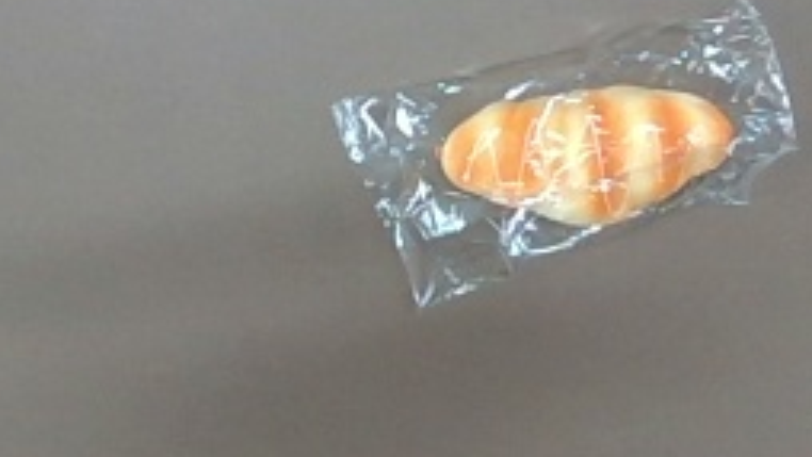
Does the croissant at pixel [580, 158] measure less than 3 in from side to side?
1. Yes 2. No
-> 1
Give me the longest visible dimension of the croissant at pixel [580, 158].
1. 5 in 2. 3 in
-> 1
depth of the croissant at pixel [580, 158]
1. 11 in 2. 22 in
-> 2
